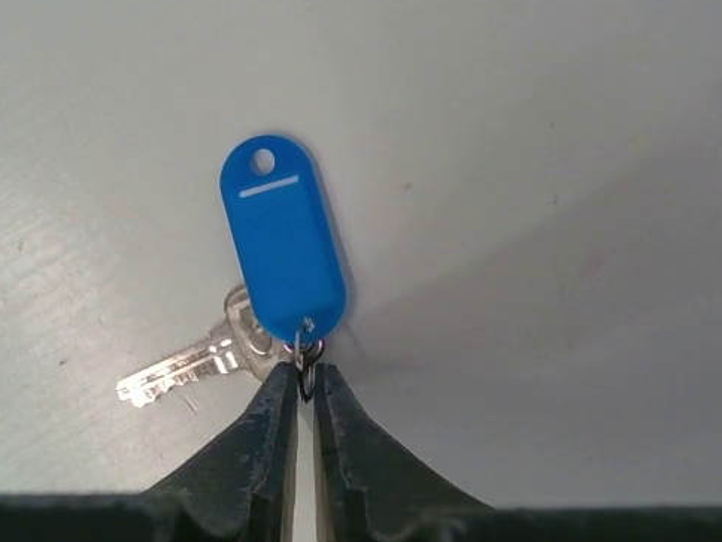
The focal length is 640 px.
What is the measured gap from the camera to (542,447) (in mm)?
152

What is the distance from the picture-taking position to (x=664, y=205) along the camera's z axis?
0.487 ft

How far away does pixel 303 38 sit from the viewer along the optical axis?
150 mm

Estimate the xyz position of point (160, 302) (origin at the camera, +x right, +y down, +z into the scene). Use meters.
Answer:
(-0.049, 0.008, 0.154)

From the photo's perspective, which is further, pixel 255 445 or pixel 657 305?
pixel 657 305

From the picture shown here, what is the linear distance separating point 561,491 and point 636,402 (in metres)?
0.027

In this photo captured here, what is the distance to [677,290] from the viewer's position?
0.149 metres

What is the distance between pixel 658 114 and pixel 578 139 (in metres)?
0.018

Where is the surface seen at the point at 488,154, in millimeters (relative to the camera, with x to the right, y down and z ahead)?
(28, -26, 149)

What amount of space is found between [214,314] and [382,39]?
7.5cm

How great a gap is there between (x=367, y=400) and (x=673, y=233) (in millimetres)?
79

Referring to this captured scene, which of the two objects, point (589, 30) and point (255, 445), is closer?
point (255, 445)

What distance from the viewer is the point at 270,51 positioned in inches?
5.91

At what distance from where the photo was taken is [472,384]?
0.498 feet

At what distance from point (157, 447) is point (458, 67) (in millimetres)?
116

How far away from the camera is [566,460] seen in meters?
0.152

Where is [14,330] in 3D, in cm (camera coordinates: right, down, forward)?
(-8.8, 1.5, 15.6)

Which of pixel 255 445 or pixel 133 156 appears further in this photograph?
pixel 133 156

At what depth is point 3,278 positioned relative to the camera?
0.509ft

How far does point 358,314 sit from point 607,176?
0.209 ft

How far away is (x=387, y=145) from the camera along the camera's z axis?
15.0cm
